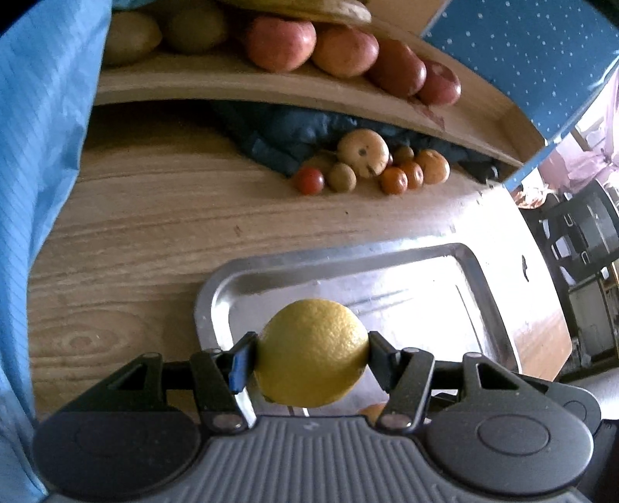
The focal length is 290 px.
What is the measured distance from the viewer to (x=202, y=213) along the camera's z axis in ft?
0.67

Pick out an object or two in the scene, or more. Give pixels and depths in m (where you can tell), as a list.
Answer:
- shiny metal tray (476, 271): 0.291 m
- blue sleeve (39, 154)
- round yellow lemon (312, 352): 0.115 m
- wooden table (135, 231): 0.176 m

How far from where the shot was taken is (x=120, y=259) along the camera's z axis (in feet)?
0.54

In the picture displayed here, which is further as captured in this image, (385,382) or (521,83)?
(521,83)

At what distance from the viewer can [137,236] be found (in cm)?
17.5

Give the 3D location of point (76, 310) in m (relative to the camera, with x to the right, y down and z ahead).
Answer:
(-0.154, 0.029, 0.138)

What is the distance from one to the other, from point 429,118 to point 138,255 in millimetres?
328

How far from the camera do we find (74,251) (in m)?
0.15

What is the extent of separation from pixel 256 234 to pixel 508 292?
33.1 cm

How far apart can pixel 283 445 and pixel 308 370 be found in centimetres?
6.4

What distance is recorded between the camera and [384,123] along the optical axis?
26.7 cm

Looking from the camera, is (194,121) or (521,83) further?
(521,83)

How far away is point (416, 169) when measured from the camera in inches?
11.38

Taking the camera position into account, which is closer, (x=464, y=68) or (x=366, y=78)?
(x=366, y=78)

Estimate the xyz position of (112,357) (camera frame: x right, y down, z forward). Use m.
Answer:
(-0.124, 0.056, 0.139)

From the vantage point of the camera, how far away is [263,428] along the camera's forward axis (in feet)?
0.19

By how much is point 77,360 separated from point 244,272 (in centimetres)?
12.9

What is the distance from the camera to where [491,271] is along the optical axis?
1.063ft
